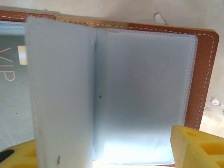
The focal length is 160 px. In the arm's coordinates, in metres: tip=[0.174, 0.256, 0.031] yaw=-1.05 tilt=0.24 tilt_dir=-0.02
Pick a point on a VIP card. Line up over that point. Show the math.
VIP card: pixel (10, 72)
Spot straight below the gripper: (127, 124)
Offset right in the picture ≈ -0.070 m
Offset up in the picture ≈ 0.035 m
Picture right, in the arm's axes = (cos(yaw), sin(yaw)) = (cos(-1.05), sin(-1.05)) = (0.498, -0.867)
Picture up, in the arm's axes = (-sin(yaw), cos(yaw)) = (0.867, 0.498)
Move = offset right × picture right + offset up × picture up = -0.070 × (0.498, -0.867) + 0.035 × (0.867, 0.498) = (-0.005, 0.078) m
New position = tip + move = (0.174, 0.256) + (-0.005, 0.078) = (0.169, 0.334) m
Distance to move = √((-0.005)² + 0.078²) = 0.078 m
Already lined up (within 0.02 m)? 0.078 ≥ 0.02, so no
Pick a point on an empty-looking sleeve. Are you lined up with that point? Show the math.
Empty-looking sleeve: pixel (144, 96)
Spot straight below the gripper: (127, 124)
Offset right in the picture ≈ 0.011 m
Offset up in the picture ≈ 0.019 m
Picture right, in the arm's axes = (cos(yaw), sin(yaw)) = (cos(-1.05), sin(-1.05)) = (0.498, -0.867)
Picture up, in the arm's axes = (-sin(yaw), cos(yaw)) = (0.867, 0.498)
Move = offset right × picture right + offset up × picture up = 0.011 × (0.498, -0.867) + 0.019 × (0.867, 0.498) = (0.022, 0.000) m
New position = tip + move = (0.174, 0.256) + (0.022, 0.000) = (0.196, 0.256) m
Distance to move = √(0.022² + 0.000²) = 0.022 m
Lined up (within 0.02 m)? 0.022 ≥ 0.02, so no
